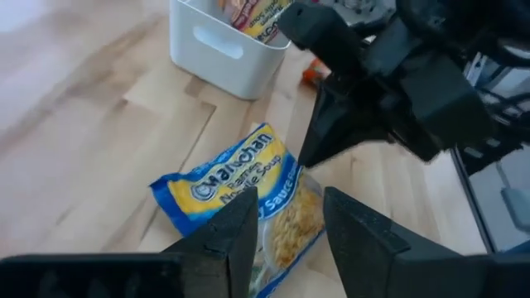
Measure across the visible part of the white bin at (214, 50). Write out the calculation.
Physical span ≈ 12.4 cm
Edges: (170, 19), (273, 72)
Span in the image = sqrt((273 - 170)^2 + (72 - 19)^2) = 116 px
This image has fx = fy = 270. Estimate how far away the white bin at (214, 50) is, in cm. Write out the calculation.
Distance from the camera = focal length * physical span / span in the image = 270 * 12.4 / 116 = 28.9 cm
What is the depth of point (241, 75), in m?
0.30
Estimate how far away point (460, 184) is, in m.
0.38
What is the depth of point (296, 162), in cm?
24.7
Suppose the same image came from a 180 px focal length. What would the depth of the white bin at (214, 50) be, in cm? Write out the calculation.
Distance from the camera = focal length * physical span / span in the image = 180 * 12.4 / 116 = 19.2 cm
